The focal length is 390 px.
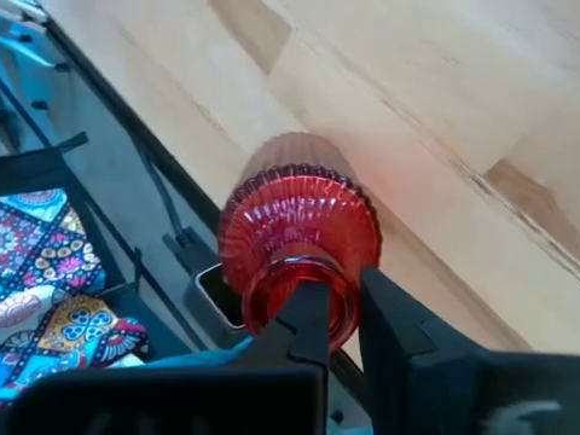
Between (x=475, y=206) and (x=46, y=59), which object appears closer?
(x=475, y=206)

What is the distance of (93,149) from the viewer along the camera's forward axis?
6.645 feet

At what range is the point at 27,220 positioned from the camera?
189.8 cm

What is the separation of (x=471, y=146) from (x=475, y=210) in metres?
0.030

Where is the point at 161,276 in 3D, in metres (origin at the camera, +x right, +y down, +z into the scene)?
(-0.631, 0.289, 1.947)

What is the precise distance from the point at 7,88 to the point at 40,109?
40.6cm

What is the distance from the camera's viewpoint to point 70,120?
2.093 m

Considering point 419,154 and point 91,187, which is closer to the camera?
point 419,154

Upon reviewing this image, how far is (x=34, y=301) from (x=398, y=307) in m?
1.961

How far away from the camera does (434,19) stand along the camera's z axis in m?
0.170

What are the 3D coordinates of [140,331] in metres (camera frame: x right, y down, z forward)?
(-0.692, 0.532, 1.838)

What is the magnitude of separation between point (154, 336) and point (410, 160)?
1.955 metres

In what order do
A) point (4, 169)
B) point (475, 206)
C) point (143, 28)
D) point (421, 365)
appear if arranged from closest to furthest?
point (421, 365)
point (475, 206)
point (143, 28)
point (4, 169)

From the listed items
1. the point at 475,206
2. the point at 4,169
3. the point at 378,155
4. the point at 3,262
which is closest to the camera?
the point at 475,206

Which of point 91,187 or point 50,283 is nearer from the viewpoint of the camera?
point 50,283

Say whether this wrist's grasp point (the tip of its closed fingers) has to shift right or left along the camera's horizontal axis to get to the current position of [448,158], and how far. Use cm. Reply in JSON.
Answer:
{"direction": "right", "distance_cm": 6.1}

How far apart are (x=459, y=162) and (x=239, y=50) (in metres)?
0.147

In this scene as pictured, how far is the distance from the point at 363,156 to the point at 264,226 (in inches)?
4.12

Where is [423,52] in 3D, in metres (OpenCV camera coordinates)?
(0.061, -0.076, 0.176)

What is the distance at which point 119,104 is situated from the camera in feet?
1.087

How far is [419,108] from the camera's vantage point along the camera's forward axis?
184mm

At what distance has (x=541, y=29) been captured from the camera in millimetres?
147

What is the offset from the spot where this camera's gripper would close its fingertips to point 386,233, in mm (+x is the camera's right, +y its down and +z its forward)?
(38, -10, 104)

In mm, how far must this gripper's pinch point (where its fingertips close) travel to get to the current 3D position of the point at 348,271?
7

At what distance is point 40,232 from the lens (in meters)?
1.895

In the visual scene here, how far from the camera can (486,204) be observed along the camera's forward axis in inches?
6.96

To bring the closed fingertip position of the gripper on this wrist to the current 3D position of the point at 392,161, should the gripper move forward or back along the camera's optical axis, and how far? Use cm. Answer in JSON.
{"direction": "forward", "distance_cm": 9.0}
